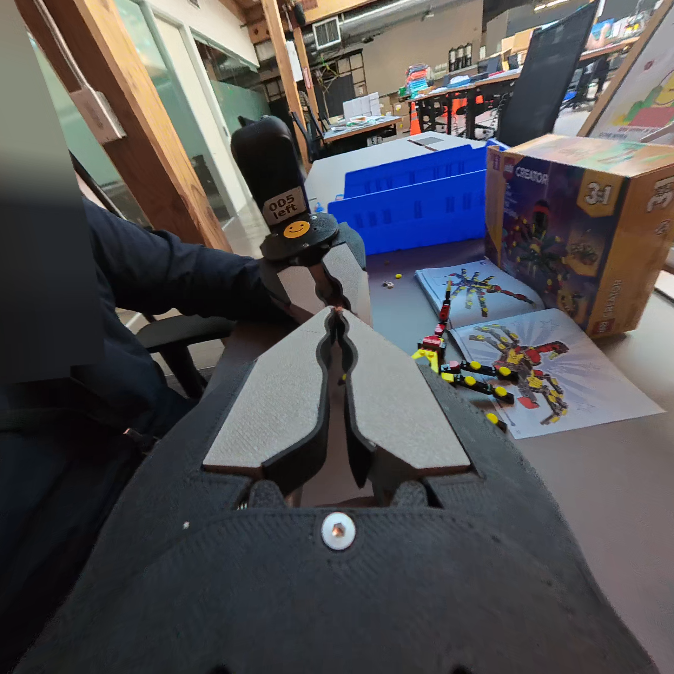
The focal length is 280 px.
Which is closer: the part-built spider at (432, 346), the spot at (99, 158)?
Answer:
the part-built spider at (432, 346)
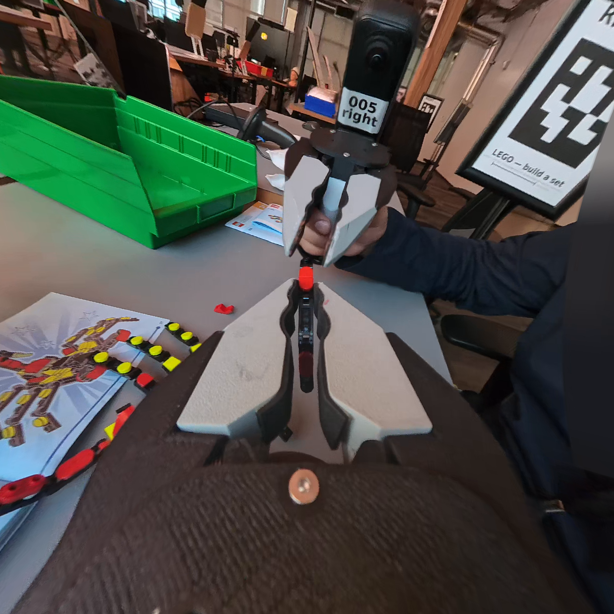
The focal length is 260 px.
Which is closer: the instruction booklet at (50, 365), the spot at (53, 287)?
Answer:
the instruction booklet at (50, 365)
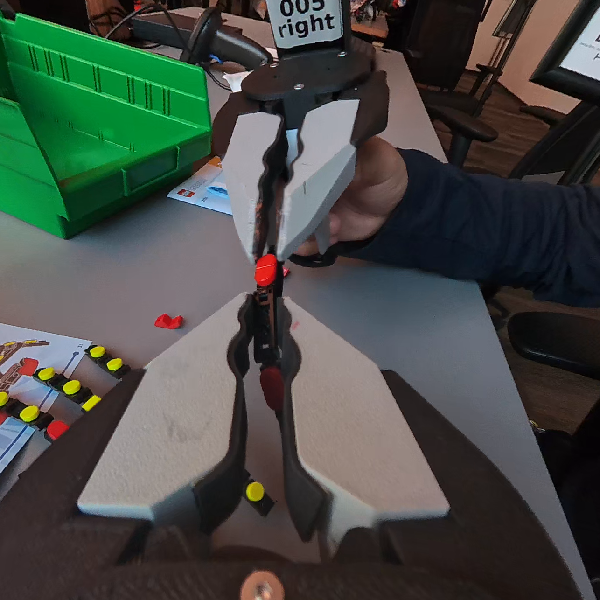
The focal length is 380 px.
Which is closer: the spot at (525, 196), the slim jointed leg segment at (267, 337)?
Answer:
the slim jointed leg segment at (267, 337)
